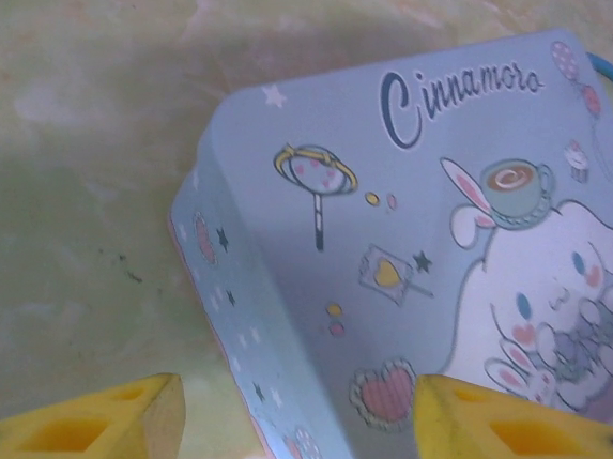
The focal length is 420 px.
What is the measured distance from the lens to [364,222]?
0.10 m

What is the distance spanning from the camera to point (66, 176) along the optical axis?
0.14 meters

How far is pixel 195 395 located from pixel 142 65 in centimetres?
12.9

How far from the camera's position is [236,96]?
0.10 meters

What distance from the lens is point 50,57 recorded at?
0.15 m

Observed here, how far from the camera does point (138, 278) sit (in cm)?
14.6

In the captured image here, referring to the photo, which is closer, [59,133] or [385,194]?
[385,194]

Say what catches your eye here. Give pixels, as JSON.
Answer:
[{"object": "tin", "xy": [411, 248]}]

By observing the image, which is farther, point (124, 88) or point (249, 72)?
point (249, 72)

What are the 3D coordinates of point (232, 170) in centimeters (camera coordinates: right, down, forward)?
(-1.6, -1.3, 9.0)

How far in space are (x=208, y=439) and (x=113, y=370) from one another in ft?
0.13

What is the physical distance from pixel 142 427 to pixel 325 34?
0.665 ft

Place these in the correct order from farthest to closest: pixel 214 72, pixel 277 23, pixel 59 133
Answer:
pixel 277 23 → pixel 214 72 → pixel 59 133

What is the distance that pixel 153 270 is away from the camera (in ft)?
0.49

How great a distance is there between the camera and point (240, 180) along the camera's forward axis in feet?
0.30

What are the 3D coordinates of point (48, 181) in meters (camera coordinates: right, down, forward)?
(-0.088, -0.016, 0.140)

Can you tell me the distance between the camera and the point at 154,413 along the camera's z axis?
0.07m

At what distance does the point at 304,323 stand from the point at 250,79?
134 millimetres
